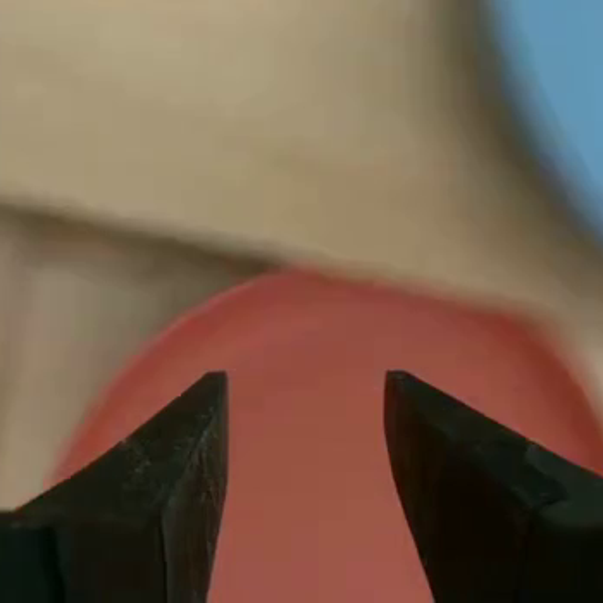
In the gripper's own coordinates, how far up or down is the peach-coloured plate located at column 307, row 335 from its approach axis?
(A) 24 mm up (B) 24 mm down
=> B
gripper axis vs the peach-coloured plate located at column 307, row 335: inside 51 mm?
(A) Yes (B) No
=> A
